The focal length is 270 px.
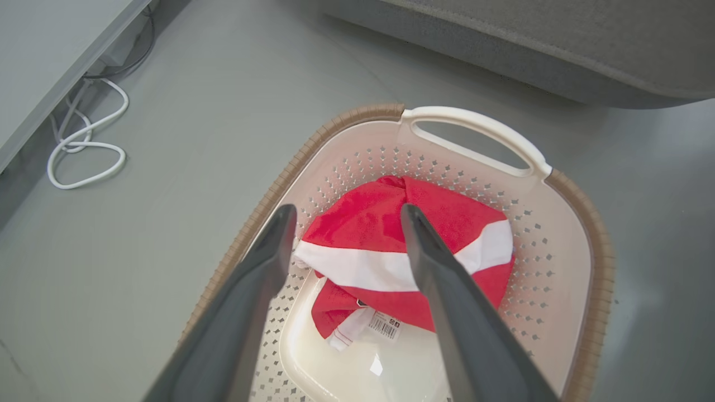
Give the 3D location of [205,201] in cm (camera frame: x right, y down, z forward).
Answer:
(-22.0, 1.2, 39.3)

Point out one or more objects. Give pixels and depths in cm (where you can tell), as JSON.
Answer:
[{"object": "cream basket", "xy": [565, 235], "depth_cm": 19.5}, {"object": "white cable", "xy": [84, 151]}]

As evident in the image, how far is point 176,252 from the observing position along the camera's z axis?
0.37 meters

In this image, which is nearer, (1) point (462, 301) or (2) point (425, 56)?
(1) point (462, 301)

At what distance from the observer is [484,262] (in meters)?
0.24

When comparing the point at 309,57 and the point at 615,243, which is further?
the point at 309,57

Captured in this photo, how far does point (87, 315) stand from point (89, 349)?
0.149 ft

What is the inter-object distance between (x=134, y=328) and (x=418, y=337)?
36.6cm

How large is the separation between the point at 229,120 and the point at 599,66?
1.545ft

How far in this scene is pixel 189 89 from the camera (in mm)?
463

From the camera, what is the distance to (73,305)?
0.37m

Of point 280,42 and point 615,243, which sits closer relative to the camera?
point 615,243

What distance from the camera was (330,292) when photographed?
264mm

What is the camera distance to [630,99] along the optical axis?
26.5 centimetres

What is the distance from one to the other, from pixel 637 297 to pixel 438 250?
0.37 m

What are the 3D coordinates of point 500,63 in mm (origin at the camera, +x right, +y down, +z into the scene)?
(169, -154, 318)

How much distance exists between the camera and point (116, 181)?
0.42 meters

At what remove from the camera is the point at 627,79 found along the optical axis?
240 millimetres
